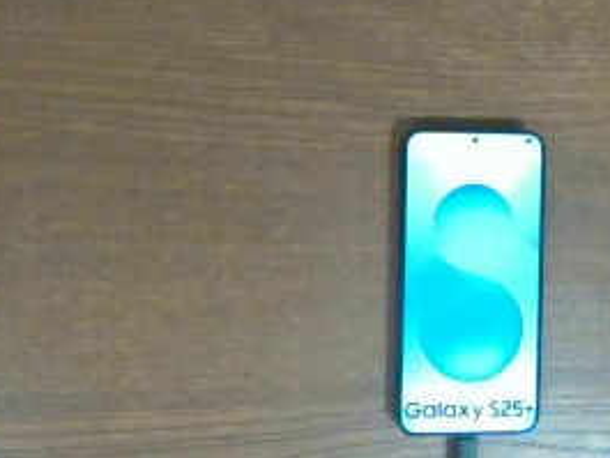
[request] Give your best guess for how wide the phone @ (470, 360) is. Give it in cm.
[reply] 7.5 cm.
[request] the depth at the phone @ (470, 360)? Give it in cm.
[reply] 38.9 cm.
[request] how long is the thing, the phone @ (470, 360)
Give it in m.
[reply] 0.159 m.
